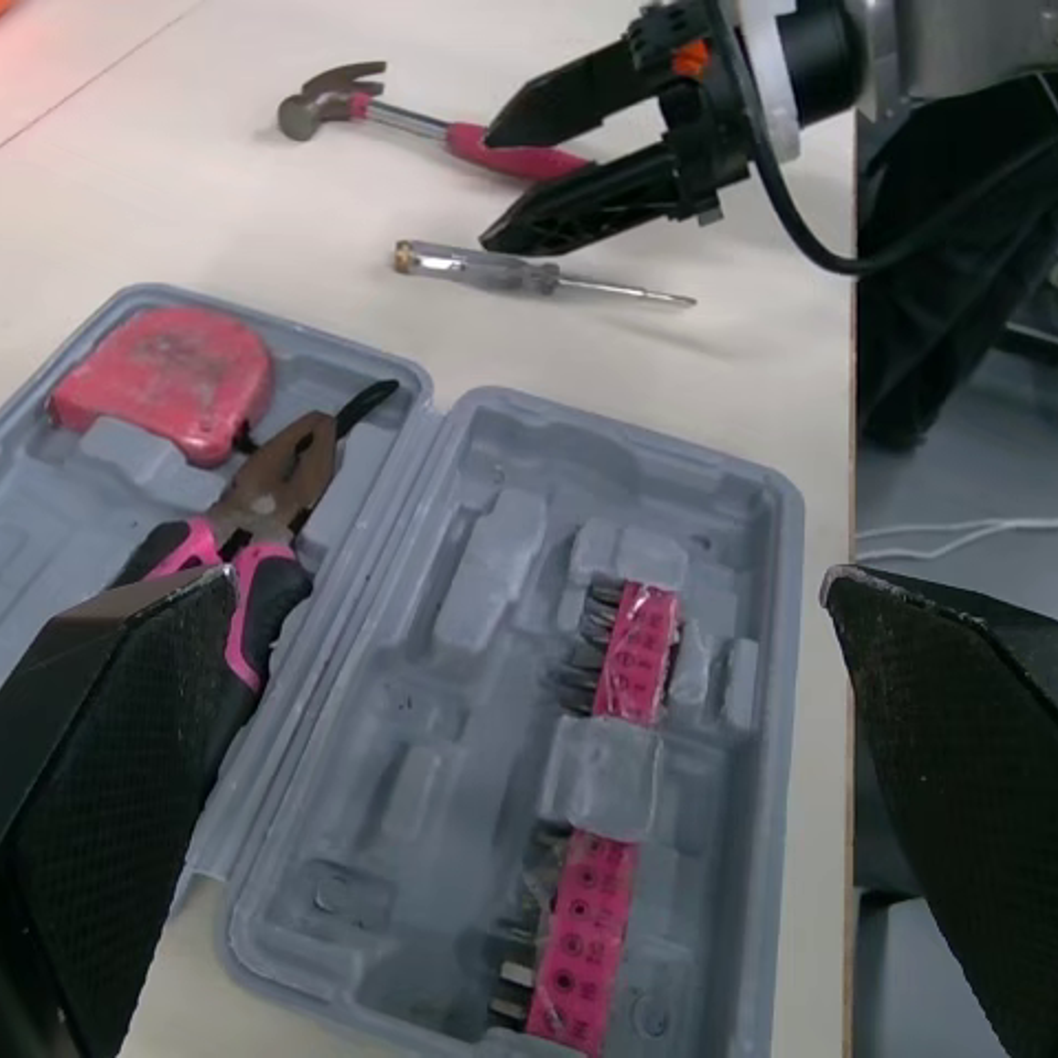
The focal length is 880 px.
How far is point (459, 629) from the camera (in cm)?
24.3
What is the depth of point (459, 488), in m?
0.276
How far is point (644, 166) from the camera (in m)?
0.311
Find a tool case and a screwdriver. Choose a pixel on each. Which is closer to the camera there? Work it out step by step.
Tool case: at (395, 776), depth ≈ 21.8 cm
Screwdriver: at (483, 270), depth ≈ 36.7 cm
Comparison: 21.8 < 36.7
Closer to the camera: tool case
